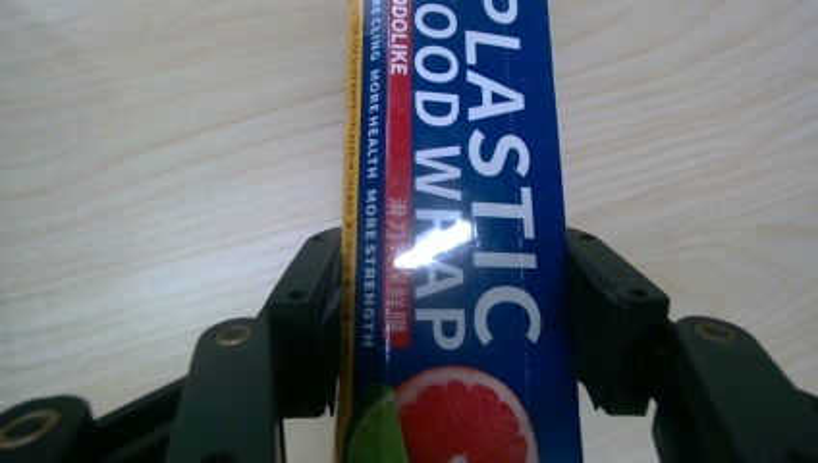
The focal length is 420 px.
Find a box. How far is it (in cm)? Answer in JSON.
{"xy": [458, 384], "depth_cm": 7.8}
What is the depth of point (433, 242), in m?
0.09
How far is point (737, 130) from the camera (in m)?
0.20
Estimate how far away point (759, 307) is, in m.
0.19
